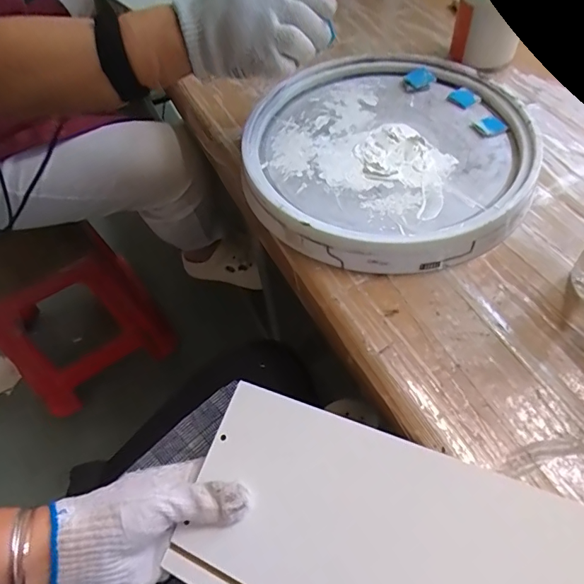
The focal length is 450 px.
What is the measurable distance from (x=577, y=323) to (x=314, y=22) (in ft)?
1.15

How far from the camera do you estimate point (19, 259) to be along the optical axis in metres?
0.76

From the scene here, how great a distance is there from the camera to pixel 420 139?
0.47m

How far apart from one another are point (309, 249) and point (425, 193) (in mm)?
126

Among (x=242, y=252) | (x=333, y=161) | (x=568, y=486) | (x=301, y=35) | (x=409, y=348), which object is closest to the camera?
(x=568, y=486)

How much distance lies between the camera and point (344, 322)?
383mm

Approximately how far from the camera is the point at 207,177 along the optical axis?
2.188 ft

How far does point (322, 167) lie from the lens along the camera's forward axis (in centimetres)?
45.7

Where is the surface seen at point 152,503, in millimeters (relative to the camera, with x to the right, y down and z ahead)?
(-95, 144, 308)

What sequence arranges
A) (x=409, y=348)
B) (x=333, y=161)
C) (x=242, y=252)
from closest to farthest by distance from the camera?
(x=409, y=348) → (x=333, y=161) → (x=242, y=252)

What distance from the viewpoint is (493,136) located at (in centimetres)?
46.5

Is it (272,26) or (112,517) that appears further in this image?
(272,26)

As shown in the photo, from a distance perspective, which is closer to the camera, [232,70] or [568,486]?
[568,486]

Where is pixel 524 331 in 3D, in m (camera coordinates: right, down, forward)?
(0.187, 0.032, 0.363)

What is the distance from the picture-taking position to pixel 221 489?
31.9 cm

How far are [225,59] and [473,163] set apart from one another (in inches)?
10.16

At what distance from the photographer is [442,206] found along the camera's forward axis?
418 millimetres

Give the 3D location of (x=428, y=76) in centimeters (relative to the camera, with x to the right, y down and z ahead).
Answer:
(15.6, -24.7, 51.8)

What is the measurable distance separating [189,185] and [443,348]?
0.46 metres

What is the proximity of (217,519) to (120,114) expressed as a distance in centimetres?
54.2

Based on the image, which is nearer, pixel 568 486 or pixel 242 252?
pixel 568 486

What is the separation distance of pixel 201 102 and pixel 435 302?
1.308 feet

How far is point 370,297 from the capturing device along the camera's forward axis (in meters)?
0.39
